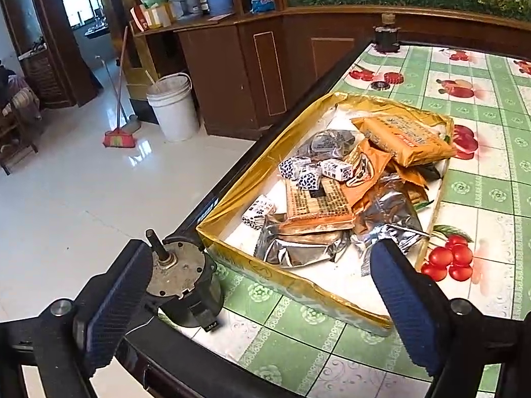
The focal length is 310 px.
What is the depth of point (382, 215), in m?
0.248
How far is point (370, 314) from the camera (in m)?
0.185
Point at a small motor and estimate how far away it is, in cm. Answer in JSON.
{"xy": [184, 278], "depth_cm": 21.7}
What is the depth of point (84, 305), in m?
0.068
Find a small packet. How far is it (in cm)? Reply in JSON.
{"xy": [263, 205], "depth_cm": 32.2}
